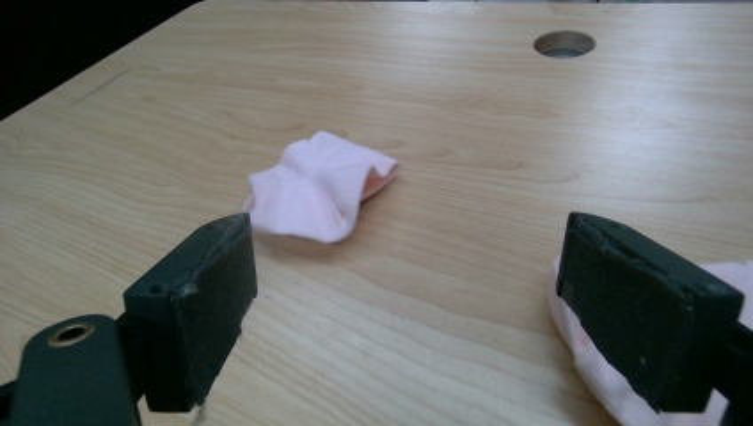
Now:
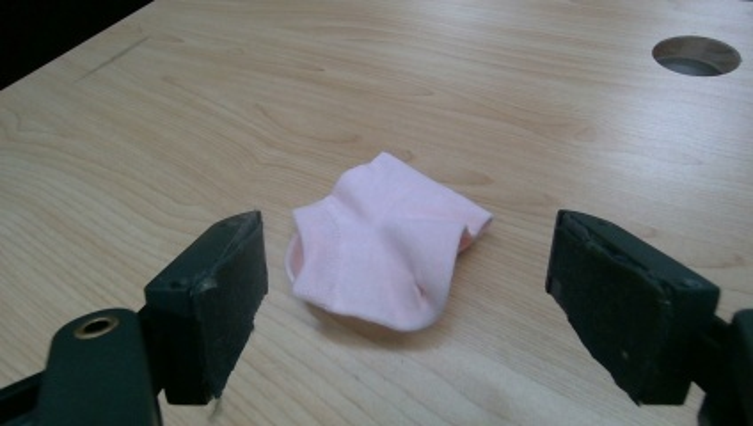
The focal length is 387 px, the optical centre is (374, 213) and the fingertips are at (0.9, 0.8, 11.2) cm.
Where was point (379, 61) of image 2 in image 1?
[322, 69]
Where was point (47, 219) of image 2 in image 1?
[48, 210]
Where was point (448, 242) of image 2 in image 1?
[358, 175]
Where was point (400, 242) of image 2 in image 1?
[326, 183]
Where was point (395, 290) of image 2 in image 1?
[322, 215]
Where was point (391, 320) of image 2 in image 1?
[319, 235]
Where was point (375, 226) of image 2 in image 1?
[309, 176]
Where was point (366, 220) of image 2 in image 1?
[303, 174]
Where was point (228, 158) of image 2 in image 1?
[198, 150]
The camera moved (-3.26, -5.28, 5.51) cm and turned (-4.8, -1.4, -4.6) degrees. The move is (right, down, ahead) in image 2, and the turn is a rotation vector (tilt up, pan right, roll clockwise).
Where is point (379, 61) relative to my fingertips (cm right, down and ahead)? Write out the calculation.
Match in image 1: (322, 69)
Lens distortion: small
Without the rotation = (322, 69) rotated by (4.8, 1.4, 4.6) degrees = (343, 28)
Disparity in x = 343 - 379 = -36 px
Pixels from centre = 343 - 374 = -31 px
Depth = (focal length × move right - pixels from centre × move ahead) / disparity = (387 × (-3.26) - (-31) × 5.51) / (-36) = (-1261.62 - (-170.81)) / (-36) = -1090.81 / (-36) = 30.3 cm
Right of the camera = (x - centre x) × depth / focal length = (379 - 374) × 30.3 / 387 = 0.4 cm
Down from the camera = (y - centre y) × depth / focal length = (61 - 213) × 30.3 / 387 = -11.9 cm
From the fingertips = (right, down, depth) - fingertips = (0.4, -11.9, 30.3) - (0.9, 0.8, 11.2) = (-0.5, -12.7, 19.1) cm
Between the fingers? no
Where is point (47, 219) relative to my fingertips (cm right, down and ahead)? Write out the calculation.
Match in image 1: (48, 210)
Lens distortion: small
Without the rotation = (48, 210) rotated by (4.8, 1.4, 4.6) degrees = (64, 152)
Disparity in y = 152 - 219 = -67 px
Pixels from centre = 152 - 213 = -61 px
Depth = (focal length × move down - pixels from centre × move ahead) / disparity = (387 × (-5.28) - (-61) × 5.51) / (-67) = (-2043.36 - (-336.11)) / (-67) = -1707.25 / (-67) = 25.5 cm
Right of the camera ≈ -21.9 cm
Down from the camera ≈ 0.3 cm
From the fingertips = (right, down, depth) - fingertips = (-21.9, 0.3, 25.5) - (0.9, 0.8, 11.2) = (-22.8, -0.5, 14.3) cm
Between the fingers? no
